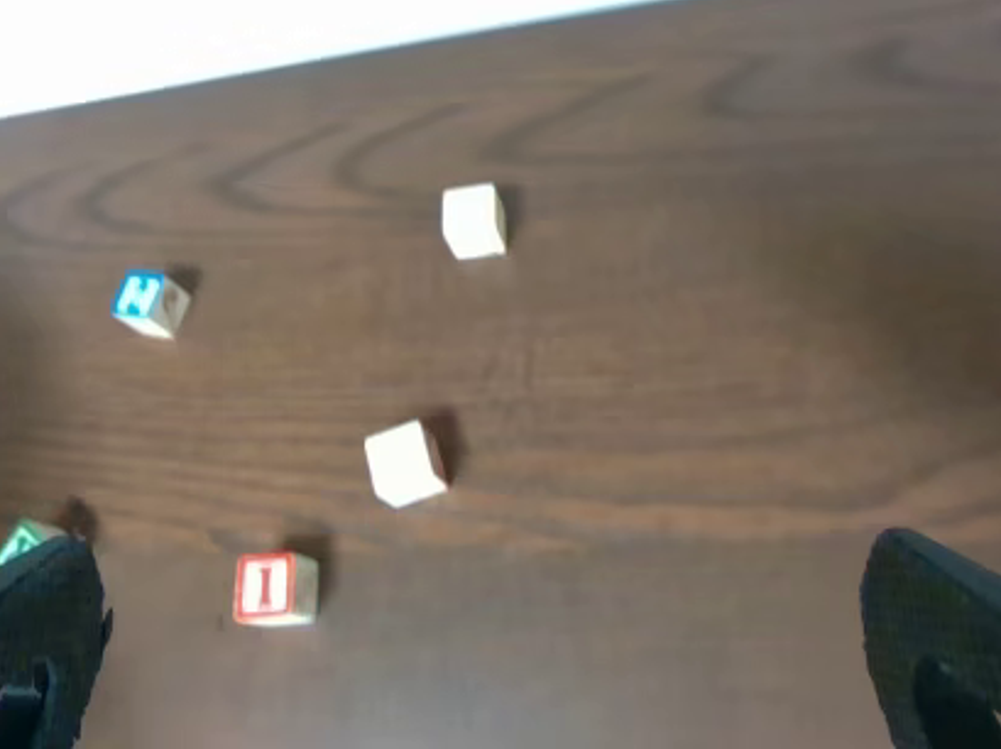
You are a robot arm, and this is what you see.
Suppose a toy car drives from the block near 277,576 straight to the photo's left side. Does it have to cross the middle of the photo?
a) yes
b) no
b
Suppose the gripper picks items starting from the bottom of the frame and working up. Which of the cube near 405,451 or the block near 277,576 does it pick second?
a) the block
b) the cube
b
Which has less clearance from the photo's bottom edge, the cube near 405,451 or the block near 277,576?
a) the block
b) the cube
a
